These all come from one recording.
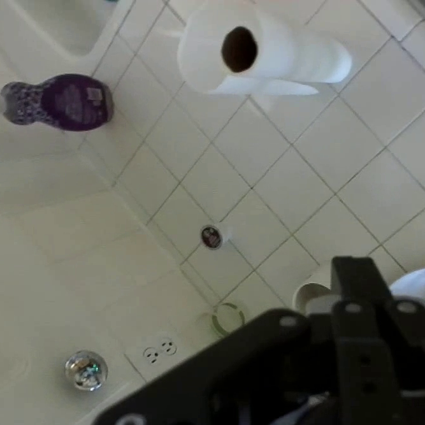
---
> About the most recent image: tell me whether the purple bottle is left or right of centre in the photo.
Left
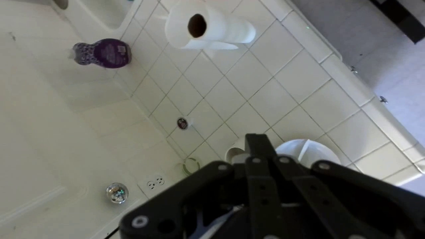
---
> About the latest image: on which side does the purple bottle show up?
Left
